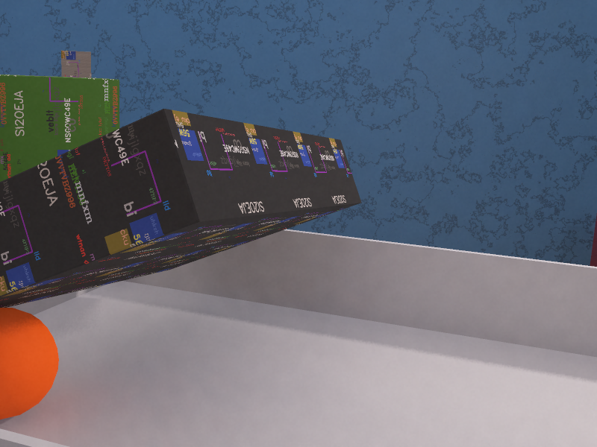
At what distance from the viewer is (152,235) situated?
328mm

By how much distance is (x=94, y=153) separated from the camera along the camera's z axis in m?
0.34

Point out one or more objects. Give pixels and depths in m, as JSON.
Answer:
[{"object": "box", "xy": [160, 200], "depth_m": 0.325}]

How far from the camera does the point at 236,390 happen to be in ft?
1.55

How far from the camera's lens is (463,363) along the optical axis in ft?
1.76

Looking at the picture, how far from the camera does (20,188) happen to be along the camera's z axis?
353 mm

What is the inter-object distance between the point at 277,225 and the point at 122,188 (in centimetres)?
19.7

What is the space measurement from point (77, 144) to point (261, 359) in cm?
35.1

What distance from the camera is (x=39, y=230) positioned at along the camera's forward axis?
350 mm

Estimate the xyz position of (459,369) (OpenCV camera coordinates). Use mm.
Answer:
(119, 109, 523)

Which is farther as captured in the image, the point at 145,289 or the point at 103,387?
the point at 145,289

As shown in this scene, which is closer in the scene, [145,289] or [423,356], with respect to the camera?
[423,356]

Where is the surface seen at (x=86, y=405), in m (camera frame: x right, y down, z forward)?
(-0.133, 0.114, 0.441)

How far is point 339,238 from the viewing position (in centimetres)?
61.9

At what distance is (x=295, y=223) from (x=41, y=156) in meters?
0.31

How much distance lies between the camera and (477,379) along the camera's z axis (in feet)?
1.66

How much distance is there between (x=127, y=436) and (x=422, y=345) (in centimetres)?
25.8
